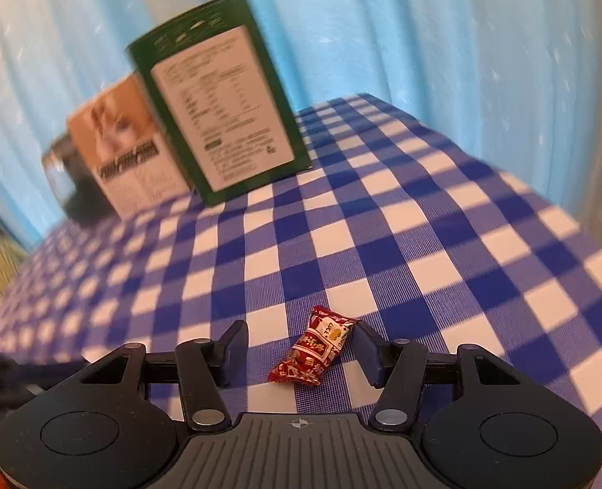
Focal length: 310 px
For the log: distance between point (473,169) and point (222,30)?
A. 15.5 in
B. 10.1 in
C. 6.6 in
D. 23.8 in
B.
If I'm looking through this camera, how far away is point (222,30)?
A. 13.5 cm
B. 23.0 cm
B.
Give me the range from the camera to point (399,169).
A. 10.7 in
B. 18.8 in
A.
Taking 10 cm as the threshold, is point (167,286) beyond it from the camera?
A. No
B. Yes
B.
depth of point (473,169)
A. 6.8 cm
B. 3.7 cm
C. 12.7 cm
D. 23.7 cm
D.
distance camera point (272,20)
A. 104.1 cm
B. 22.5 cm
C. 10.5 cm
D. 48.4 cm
D.
